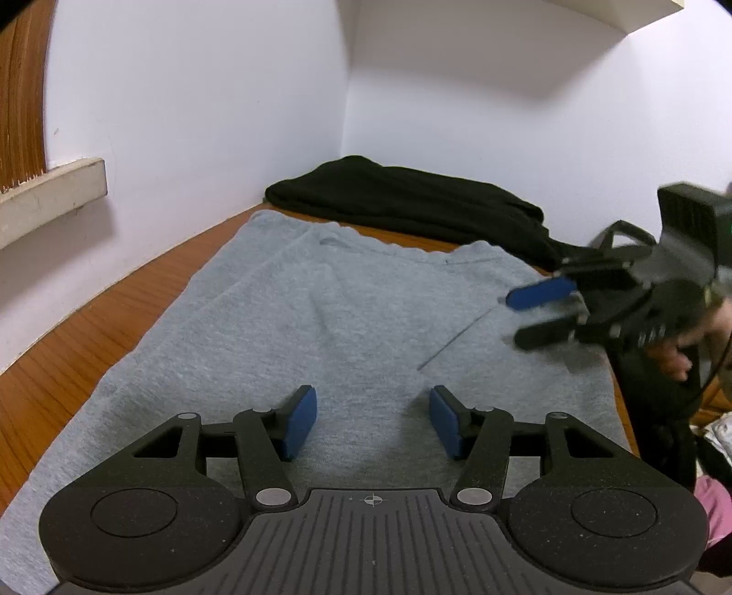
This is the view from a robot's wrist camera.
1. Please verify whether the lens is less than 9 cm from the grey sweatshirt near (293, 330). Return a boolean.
False
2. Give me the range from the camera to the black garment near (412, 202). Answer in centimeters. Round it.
Approx. 43 cm.
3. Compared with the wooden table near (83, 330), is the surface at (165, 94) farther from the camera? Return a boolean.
True
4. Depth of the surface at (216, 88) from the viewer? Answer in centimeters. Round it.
Approx. 27 cm.
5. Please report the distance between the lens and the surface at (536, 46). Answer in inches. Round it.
Approx. 16 in.
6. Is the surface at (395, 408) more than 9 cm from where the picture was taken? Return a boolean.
True
